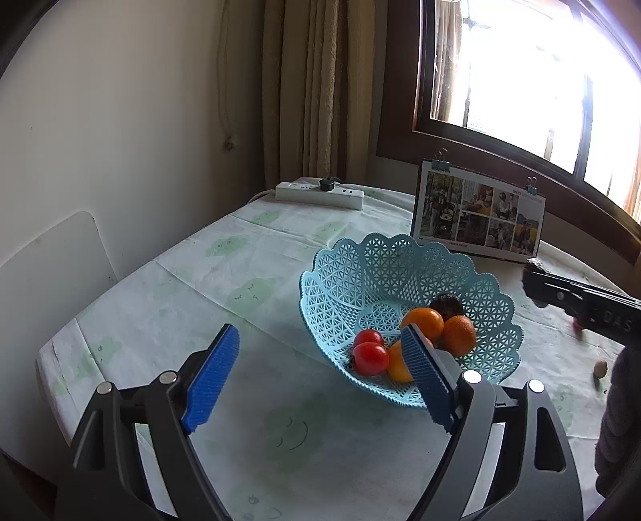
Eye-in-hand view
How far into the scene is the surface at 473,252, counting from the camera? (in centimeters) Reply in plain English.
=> Relative to the camera, the surface at 473,252 sits at a depth of 37.0 centimeters.
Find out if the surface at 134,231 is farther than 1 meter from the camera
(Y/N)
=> N
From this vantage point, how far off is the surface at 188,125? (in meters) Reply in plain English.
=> The surface at 188,125 has a depth from the camera of 0.536 meters.
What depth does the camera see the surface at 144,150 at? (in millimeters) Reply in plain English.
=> Seen from the camera, the surface at 144,150 lies at a depth of 453 millimeters.
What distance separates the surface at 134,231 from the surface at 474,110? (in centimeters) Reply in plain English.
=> In the real scene, the surface at 134,231 and the surface at 474,110 are separated by 125.3 centimeters, point to point.
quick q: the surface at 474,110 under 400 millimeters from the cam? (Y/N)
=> N
